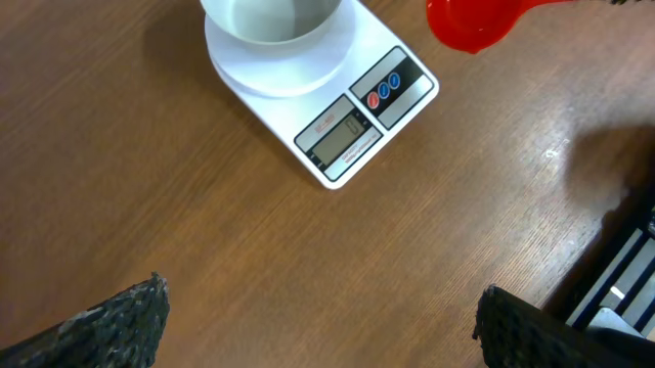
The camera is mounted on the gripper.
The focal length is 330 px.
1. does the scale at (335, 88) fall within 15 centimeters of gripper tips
No.
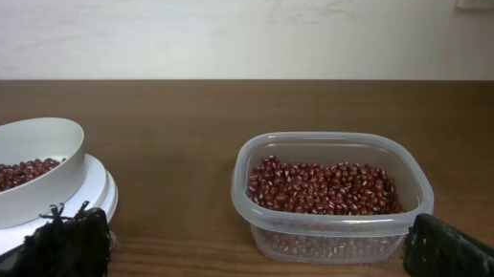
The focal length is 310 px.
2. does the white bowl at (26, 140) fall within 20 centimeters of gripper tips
No.
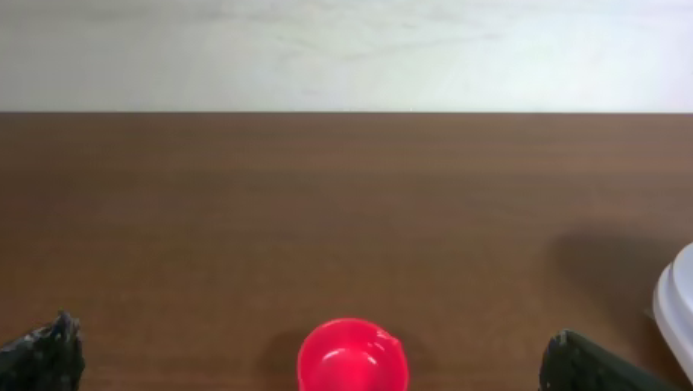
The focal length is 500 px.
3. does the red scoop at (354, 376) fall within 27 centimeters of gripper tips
Yes.
